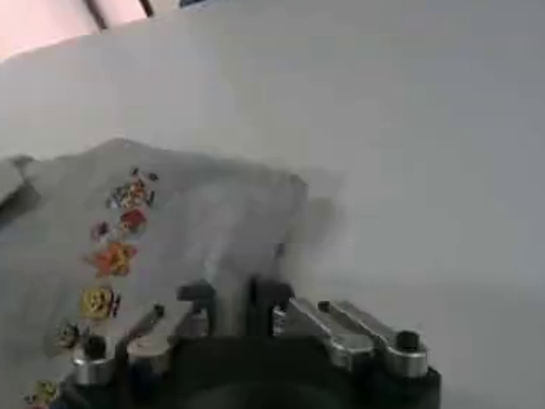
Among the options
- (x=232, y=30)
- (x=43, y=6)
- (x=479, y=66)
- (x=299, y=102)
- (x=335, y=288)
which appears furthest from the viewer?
(x=43, y=6)

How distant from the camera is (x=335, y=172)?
0.945 ft

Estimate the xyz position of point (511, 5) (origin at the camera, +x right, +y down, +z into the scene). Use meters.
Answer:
(0.170, -0.143, 0.354)

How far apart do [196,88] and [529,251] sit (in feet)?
0.962

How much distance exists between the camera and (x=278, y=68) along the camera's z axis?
1.296 feet

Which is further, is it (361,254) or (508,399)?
(361,254)

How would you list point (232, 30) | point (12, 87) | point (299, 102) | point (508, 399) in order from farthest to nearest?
point (12, 87), point (232, 30), point (299, 102), point (508, 399)

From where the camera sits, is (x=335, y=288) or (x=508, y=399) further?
(x=335, y=288)

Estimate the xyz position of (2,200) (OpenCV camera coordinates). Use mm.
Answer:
(-185, -2, 307)

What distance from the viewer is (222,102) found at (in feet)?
1.259

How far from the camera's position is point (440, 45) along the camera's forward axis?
347 millimetres

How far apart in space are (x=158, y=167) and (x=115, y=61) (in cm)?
28.4

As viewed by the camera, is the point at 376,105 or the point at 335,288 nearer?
the point at 335,288

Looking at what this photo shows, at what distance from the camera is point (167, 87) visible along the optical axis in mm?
432

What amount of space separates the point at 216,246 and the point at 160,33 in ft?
1.245

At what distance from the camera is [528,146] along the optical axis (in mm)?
259

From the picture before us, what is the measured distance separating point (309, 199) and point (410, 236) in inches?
2.48

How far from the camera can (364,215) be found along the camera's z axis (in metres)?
0.258

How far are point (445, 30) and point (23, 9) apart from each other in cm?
234.9

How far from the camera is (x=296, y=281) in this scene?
24.1cm

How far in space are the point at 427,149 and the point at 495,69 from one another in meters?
0.079

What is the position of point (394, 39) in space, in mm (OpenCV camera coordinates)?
(92, -125, 370)

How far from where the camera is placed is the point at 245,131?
346mm
